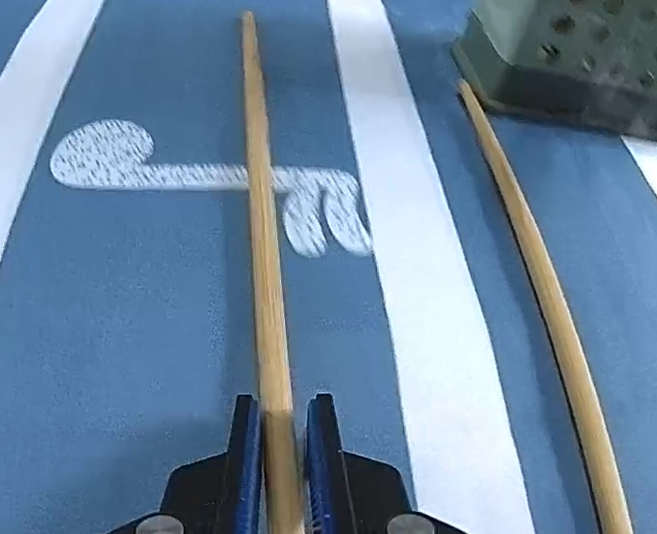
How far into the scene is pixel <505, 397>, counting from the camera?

14.5 centimeters

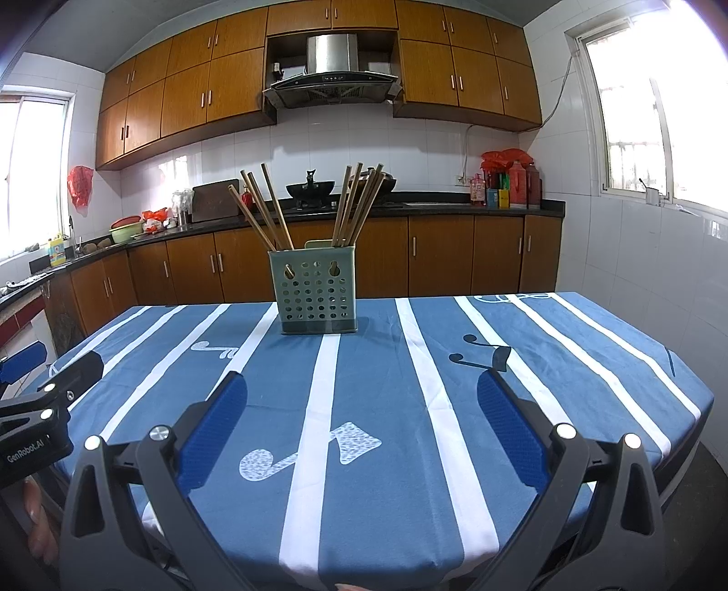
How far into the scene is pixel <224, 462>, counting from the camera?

20.2 centimeters

